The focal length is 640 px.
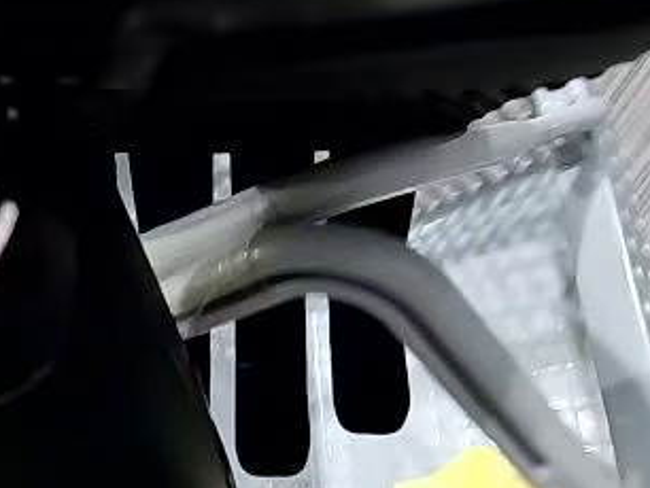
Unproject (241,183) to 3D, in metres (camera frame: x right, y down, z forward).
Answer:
(-0.013, -0.009, 0.096)

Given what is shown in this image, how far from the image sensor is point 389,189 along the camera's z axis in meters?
0.10

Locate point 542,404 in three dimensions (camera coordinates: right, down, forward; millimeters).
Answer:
(42, 32, 130)

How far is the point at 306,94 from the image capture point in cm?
6.5

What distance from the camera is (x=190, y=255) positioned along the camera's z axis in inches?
3.69

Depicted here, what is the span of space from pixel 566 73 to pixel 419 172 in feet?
0.10

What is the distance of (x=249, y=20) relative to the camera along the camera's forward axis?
56mm

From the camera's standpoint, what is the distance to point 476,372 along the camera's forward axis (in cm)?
11.7

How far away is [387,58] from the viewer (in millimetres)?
63

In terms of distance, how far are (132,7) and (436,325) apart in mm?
73

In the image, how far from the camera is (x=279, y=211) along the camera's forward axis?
0.10 meters

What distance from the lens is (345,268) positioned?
0.325 ft

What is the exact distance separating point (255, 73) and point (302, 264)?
0.134 feet

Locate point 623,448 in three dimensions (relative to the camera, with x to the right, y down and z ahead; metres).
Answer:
(0.124, 0.087, 0.281)

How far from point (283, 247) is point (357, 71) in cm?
3.8

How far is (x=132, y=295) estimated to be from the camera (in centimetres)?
6.8
